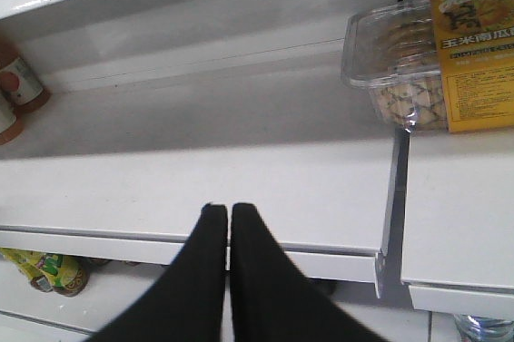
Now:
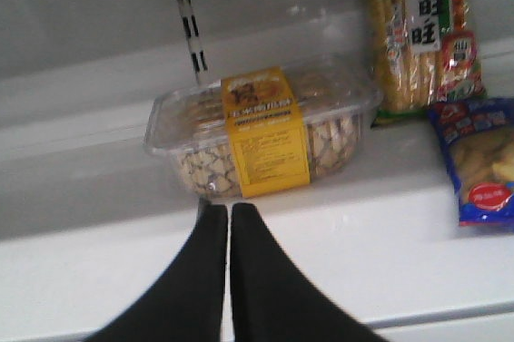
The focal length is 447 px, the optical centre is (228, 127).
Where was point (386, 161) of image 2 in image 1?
out of view
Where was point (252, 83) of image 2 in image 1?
[471, 3]
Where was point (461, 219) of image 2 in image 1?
out of view
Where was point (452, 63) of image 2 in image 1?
out of view
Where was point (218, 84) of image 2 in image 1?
[427, 3]
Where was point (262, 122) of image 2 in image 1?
[487, 55]
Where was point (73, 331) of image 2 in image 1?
hidden
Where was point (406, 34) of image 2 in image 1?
out of view
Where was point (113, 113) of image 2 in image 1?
[302, 29]
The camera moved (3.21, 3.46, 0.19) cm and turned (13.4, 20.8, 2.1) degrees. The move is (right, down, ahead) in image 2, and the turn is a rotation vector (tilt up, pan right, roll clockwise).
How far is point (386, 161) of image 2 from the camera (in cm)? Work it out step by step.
Match in image 1: out of view, so can't triangulate
Estimated depth ≈ 48.5 cm
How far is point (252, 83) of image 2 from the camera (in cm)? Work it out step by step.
Match in image 1: (471, 3)
Lens distortion: small
Without the rotation = (471, 3) rotated by (-13.4, -20.8, -2.1) degrees = (281, 114)
Shift in y = 114 − 83 = 31 px
Pixels from centre = 114 − 127 = -13 px
Depth = (focal length × move down − pixels from centre × move ahead) ÷ shift = (447 × 3.46 − (-13) × 0.19) ÷ 31 = (1546.62 − (-2.47)) ÷ 31 = 1549.09 ÷ 31 = 50.0 cm
